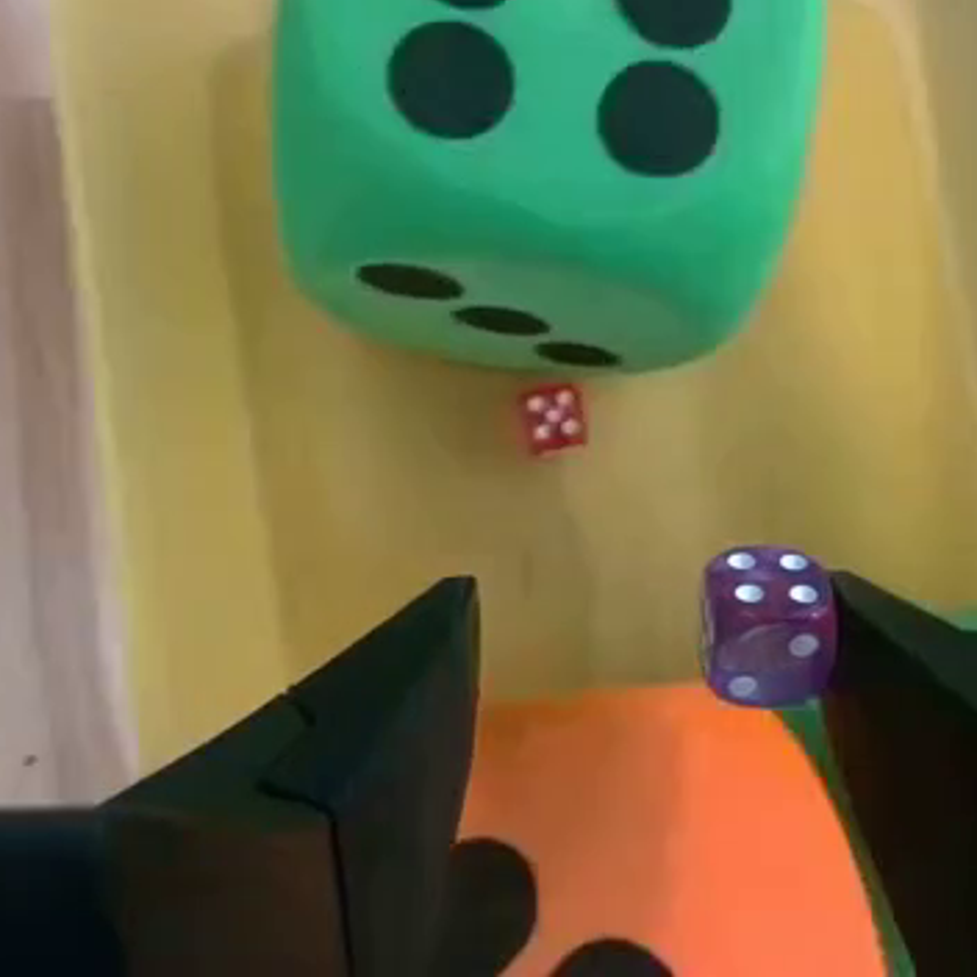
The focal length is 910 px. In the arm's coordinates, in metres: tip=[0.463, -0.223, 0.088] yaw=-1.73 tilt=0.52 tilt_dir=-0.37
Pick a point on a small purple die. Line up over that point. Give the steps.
Small purple die: pixel (764, 623)
Where the gripper would land: (669, 630)
Error right in the image ~ 0.006 m
Error up in the image ~ 0.001 m
Image right, in the arm's axes = (cos(yaw), sin(yaw)) = (cos(-1.73), sin(-1.73)) = (-0.159, -0.987)
Image up, in the arm's axes = (-sin(yaw), cos(yaw)) = (0.987, -0.159)
Move = error right * image right + error up * image up = 0.006 * (-0.159, -0.987) + 0.001 * (0.987, -0.159) = (0.000, -0.006) m
Target = tip + move = (0.463, -0.223) + (0.000, -0.006) = (0.463, -0.229) m
Distance to move = sqrt(0.000**2 + (-0.006)**2) = 0.006 m
Lined up already (within 0.02 m)? 0.006 < 0.02, so yes
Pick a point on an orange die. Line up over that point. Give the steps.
Orange die: pixel (650, 839)
Where the gripper would land: (669, 630)
Error right in the image ~ -0.001 m
Error up in the image ~ -0.025 m
Image right, in the arm's axes = (cos(yaw), sin(yaw)) = (cos(-1.73), sin(-1.73)) = (-0.159, -0.987)
Image up, in the arm's axes = (-sin(yaw), cos(yaw)) = (0.987, -0.159)
Move = error right * image right + error up * image up = -0.001 * (-0.159, -0.987) + (-0.025) * (0.987, -0.159) = (-0.025, 0.005) m
Target = tip + move = (0.463, -0.223) + (-0.025, 0.005) = (0.438, -0.218) m
Distance to move = sqrt((-0.025)**2 + 0.005**2) = 0.025 m
Lined up already (within 0.02 m)? 0.025 >= 0.02, so no
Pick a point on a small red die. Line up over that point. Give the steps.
Small red die: pixel (553, 417)
Where the gripper would land: (669, 630)
Error right in the image ~ -0.007 m
Error up in the image ~ 0.044 m
Image right, in the arm's axes = (cos(yaw), sin(yaw)) = (cos(-1.73), sin(-1.73)) = (-0.159, -0.987)
Image up, in the arm's axes = (-sin(yaw), cos(yaw)) = (0.987, -0.159)
Move = error right * image right + error up * image up = -0.007 * (-0.159, -0.987) + 0.044 * (0.987, -0.159) = (0.045, 0.000) m
Target = tip + move = (0.463, -0.223) + (0.045, 0.000) = (0.508, -0.223) m
Distance to move = sqrt(0.045**2 + 0.000**2) = 0.045 m
Lined up already (within 0.02 m)? 0.045 >= 0.02, so no
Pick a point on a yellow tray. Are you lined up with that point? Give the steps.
Yellow tray: pixel (112, 453)
Where the gripper would land: (669, 630)
Error right in the image ~ -0.100 m
Error up in the image ~ 0.035 m
Image right, in the arm's axes = (cos(yaw), sin(yaw)) = (cos(-1.73), sin(-1.73)) = (-0.159, -0.987)
Image up, in the arm's axes = (-sin(yaw), cos(yaw)) = (0.987, -0.159)
Move = error right * image right + error up * image up = -0.100 * (-0.159, -0.987) + 0.035 * (0.987, -0.159) = (0.050, 0.093) m
Target = tip + move = (0.463, -0.223) + (0.050, 0.093) = (0.513, -0.130) m
Distance to move = sqrt(0.050**2 + 0.093**2) = 0.106 m
Lined up (within 0.02 m)? 0.106 >= 0.02, so no
